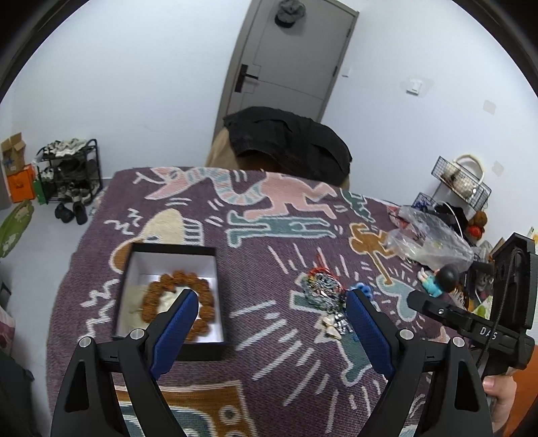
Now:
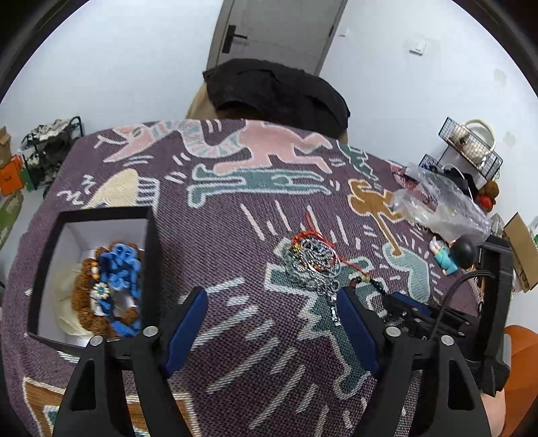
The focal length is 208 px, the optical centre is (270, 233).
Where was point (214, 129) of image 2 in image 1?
[240, 179]
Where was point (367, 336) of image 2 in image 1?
on the gripper
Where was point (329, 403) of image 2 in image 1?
[339, 388]
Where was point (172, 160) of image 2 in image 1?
[208, 204]
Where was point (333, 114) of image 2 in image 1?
[337, 162]
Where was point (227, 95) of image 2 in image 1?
[246, 144]
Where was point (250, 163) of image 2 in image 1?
[271, 211]
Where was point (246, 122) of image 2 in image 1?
[267, 173]
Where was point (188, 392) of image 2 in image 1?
[239, 380]
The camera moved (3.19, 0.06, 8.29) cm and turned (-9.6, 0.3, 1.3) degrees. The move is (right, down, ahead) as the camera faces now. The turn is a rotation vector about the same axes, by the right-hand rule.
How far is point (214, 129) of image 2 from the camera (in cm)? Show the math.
Match in image 1: (240, 179)
Lens distortion: too large to triangulate
Depth by eye ≈ 34.4 cm
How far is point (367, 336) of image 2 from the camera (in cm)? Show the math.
Match in image 1: it moves with the camera, so can't triangulate
Depth by eye ≈ 7.1 cm
